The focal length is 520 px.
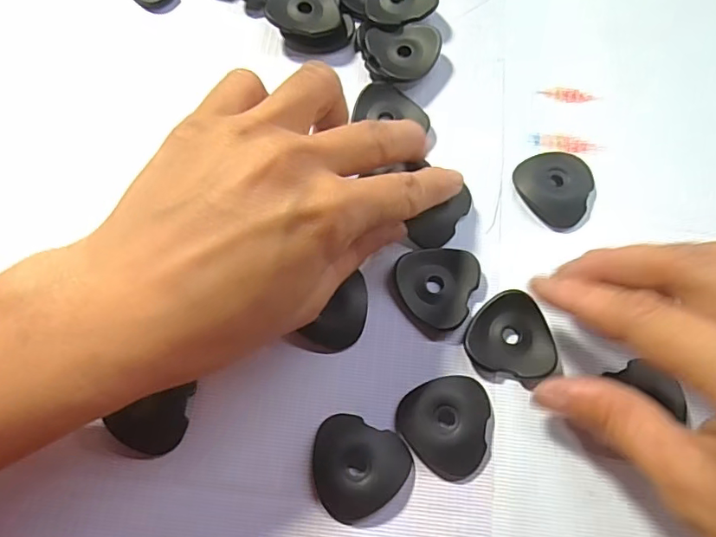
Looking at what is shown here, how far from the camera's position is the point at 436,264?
218 mm

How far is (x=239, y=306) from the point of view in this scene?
14.8cm

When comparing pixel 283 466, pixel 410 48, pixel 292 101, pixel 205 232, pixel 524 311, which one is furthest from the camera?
pixel 410 48

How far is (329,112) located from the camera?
0.19 metres

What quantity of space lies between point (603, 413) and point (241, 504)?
130 millimetres

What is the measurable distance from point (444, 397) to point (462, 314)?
0.03 metres

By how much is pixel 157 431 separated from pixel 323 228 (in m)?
0.10

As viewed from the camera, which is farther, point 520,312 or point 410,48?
point 410,48

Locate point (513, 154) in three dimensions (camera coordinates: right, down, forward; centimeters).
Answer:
(7.2, -5.3, 24.2)

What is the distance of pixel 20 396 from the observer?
134 mm

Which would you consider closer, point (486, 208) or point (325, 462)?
point (325, 462)

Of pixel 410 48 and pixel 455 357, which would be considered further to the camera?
pixel 410 48

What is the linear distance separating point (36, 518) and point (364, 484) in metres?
0.12

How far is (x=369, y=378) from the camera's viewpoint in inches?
8.09

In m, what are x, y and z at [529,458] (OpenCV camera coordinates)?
(0.065, 0.072, 0.198)

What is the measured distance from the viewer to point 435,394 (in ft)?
0.65

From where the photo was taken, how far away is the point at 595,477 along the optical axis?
0.642ft

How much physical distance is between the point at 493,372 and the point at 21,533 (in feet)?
0.60

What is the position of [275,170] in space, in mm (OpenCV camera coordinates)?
(-24, -29, 152)

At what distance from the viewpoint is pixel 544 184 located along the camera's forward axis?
0.762 feet

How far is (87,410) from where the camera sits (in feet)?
0.47

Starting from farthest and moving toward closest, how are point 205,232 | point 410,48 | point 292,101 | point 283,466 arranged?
point 410,48 → point 283,466 → point 292,101 → point 205,232

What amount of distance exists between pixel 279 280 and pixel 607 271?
0.11m
